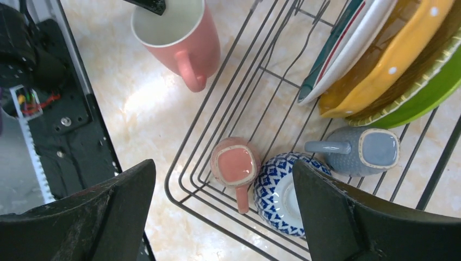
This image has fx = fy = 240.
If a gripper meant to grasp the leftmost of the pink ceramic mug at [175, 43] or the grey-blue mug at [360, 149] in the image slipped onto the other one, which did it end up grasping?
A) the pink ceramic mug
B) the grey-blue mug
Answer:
B
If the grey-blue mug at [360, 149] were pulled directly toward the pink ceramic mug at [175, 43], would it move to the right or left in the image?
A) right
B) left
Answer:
B
